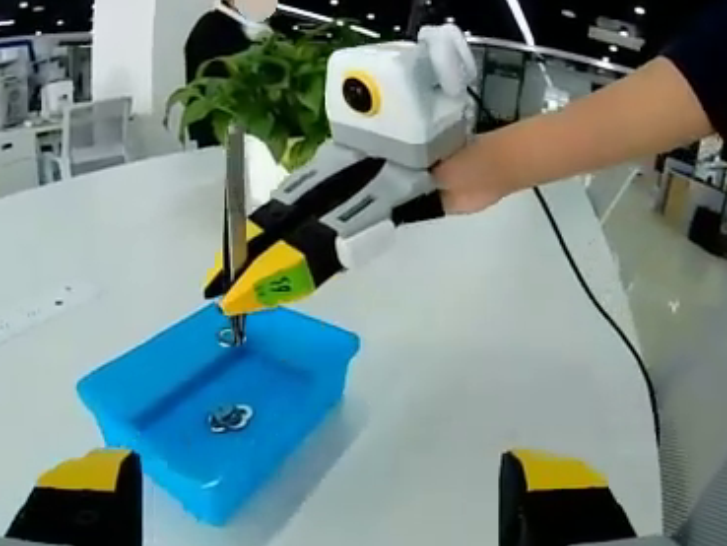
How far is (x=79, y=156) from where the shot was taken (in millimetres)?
2005

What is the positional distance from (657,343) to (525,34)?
180.82 inches

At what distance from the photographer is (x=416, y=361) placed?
36.9 cm

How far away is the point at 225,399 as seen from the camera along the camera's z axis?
29.1 cm

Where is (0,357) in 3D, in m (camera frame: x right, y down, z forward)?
(-0.328, 0.080, 0.268)

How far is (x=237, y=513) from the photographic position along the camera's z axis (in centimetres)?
20.7

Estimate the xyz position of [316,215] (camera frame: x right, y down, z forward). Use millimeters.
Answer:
(-28, -34, 246)

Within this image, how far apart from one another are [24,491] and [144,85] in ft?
10.782

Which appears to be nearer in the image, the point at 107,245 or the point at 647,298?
the point at 107,245

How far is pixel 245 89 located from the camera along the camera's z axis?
60.4 cm

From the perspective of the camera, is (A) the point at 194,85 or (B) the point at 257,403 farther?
(A) the point at 194,85

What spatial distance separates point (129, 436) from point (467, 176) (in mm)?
257

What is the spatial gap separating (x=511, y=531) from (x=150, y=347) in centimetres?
25.9

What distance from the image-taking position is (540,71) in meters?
5.031

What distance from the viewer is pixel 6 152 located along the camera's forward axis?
5.554ft

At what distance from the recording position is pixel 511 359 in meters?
0.384

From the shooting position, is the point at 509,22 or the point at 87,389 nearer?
the point at 87,389

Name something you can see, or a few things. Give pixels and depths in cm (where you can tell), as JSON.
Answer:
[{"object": "tweezers", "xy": [235, 217], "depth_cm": 19.7}, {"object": "washers", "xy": [227, 418], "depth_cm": 26.9}, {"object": "potted plant", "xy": [272, 91], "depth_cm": 59.5}, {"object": "black cable", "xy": [603, 314]}, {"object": "container", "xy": [142, 397], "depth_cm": 25.9}]
